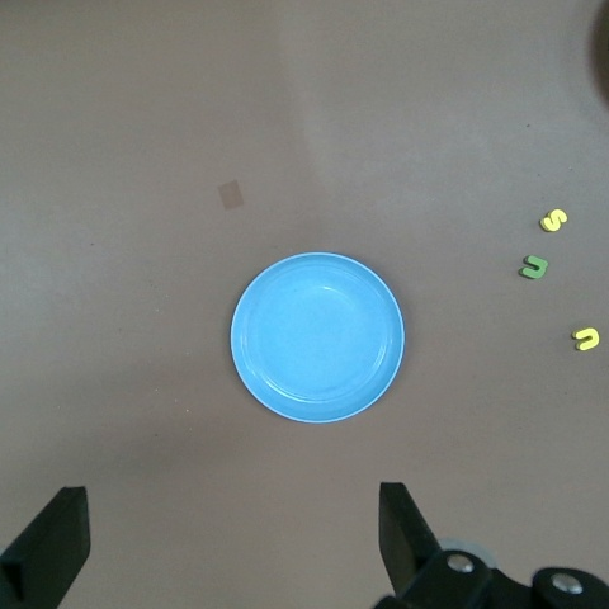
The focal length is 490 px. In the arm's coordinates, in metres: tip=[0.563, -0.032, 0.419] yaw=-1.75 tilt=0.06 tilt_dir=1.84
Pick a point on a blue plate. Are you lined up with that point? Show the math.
Blue plate: at (317, 335)
Spot straight below the gripper: (279, 321)
Offset right in the picture ≈ 0.044 m
Offset up in the picture ≈ -0.017 m
Picture right, in the arm's axes = (cos(yaw), sin(yaw)) = (cos(-1.75), sin(-1.75)) = (-0.178, -0.984)
Picture up, in the arm's axes = (-sin(yaw), cos(yaw)) = (0.984, -0.178)
Move = offset right · picture right + offset up · picture up = 0.044 · (-0.178, -0.984) + (-0.017) · (0.984, -0.178) = (-0.025, -0.040) m
New position = tip + move = (0.563, -0.032) + (-0.025, -0.040) = (0.538, -0.072) m
Length of the move = √((-0.025)² + (-0.040)²) = 0.047 m
Lined up (within 0.02 m)? 0.047 ≥ 0.02, so no
